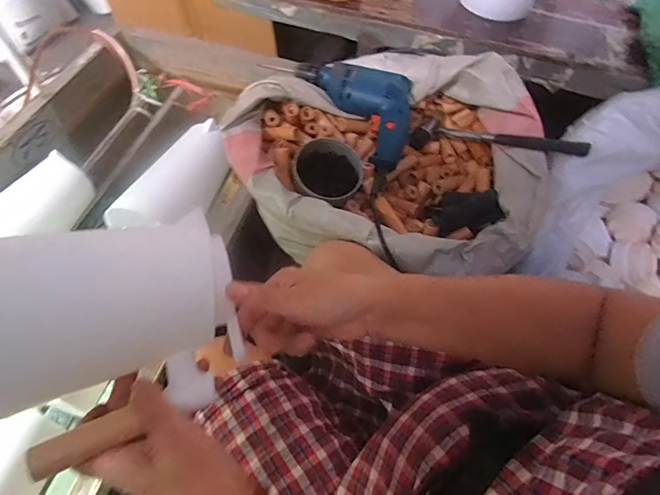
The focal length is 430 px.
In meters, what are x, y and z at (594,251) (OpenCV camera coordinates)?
(0.425, 0.005, 0.682)

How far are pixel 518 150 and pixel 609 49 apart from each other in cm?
27.1

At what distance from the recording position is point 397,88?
685 millimetres

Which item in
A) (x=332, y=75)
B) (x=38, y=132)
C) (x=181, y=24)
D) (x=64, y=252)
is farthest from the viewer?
(x=181, y=24)

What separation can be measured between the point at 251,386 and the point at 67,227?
0.452 m

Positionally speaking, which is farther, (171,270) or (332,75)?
(332,75)

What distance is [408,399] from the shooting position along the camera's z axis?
49.9 cm

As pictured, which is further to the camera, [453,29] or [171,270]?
[453,29]

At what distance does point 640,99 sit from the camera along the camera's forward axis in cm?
57.7

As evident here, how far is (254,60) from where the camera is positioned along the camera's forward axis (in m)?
0.841

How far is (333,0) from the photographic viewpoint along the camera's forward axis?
2.388 feet

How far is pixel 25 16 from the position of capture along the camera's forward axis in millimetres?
1442

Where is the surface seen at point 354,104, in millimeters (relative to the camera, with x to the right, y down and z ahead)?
(41, -238, 693)

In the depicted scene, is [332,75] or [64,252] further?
[332,75]

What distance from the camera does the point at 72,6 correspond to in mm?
1627

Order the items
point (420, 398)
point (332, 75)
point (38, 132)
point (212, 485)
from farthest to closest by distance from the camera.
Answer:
point (38, 132) → point (332, 75) → point (420, 398) → point (212, 485)

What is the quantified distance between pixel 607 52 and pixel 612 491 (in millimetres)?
721

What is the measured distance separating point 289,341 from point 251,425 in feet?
0.518

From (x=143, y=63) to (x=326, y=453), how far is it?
883 millimetres

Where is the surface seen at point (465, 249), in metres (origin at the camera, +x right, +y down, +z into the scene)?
(0.181, 0.002, 0.570)

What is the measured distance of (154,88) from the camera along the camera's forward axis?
90.1cm

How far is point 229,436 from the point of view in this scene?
17.62 inches

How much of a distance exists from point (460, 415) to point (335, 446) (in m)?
0.142
